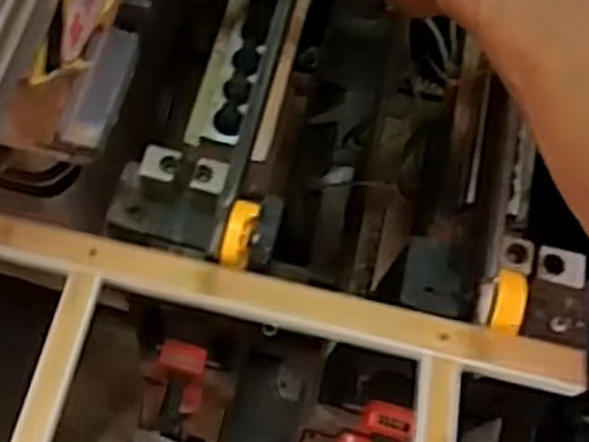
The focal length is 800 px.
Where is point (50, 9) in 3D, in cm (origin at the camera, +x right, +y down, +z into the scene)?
(-12.1, -10.5, 37.6)

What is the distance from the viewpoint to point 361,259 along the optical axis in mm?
1048

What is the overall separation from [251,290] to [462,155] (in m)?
0.304

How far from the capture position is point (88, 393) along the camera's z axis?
136.9 cm

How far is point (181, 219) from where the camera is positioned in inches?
23.89

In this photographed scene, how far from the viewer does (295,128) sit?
3.636 ft

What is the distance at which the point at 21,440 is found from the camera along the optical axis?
0.450 m

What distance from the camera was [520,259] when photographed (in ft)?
1.930

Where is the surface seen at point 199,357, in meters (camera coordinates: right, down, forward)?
(-0.109, 0.150, 0.890)

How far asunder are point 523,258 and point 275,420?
982 millimetres

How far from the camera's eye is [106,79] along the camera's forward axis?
55.3 cm

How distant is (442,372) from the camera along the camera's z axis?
498 mm

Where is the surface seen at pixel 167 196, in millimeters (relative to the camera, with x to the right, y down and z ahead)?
(-99, -19, 607)

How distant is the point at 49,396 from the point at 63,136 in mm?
180

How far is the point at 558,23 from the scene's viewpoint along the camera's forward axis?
40.4 centimetres
